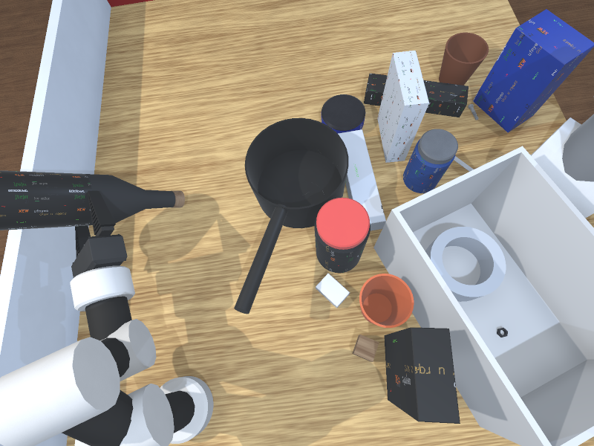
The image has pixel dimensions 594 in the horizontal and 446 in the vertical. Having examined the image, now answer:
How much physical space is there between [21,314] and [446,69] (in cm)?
81.4

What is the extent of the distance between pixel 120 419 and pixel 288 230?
372 millimetres

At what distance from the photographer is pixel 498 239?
0.59m

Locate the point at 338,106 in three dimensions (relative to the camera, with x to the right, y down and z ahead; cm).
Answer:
(8.1, -22.5, 67.0)

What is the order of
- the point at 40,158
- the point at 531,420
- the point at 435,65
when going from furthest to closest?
the point at 435,65
the point at 40,158
the point at 531,420

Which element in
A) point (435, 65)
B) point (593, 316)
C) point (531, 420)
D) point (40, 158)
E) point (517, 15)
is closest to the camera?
point (531, 420)

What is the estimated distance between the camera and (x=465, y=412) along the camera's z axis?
1.658 feet

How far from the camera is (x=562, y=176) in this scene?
49.3 centimetres

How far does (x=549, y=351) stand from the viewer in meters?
0.52

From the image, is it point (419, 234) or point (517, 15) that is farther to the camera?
point (517, 15)

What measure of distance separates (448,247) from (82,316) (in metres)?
0.64

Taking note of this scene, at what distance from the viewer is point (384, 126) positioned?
638 mm

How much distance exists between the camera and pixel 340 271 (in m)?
0.57

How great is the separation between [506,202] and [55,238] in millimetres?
717

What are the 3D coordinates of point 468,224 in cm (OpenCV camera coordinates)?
(29.9, 0.3, 60.2)

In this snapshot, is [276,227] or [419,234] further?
[419,234]

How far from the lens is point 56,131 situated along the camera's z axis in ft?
1.97

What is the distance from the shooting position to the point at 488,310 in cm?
55.0

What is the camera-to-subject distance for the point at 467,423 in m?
0.50

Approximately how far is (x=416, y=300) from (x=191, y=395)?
0.36m

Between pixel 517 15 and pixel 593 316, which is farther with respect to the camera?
pixel 517 15

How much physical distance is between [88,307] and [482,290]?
1.805ft

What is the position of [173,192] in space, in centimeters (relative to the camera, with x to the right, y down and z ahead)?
(-21.4, -5.2, 59.9)
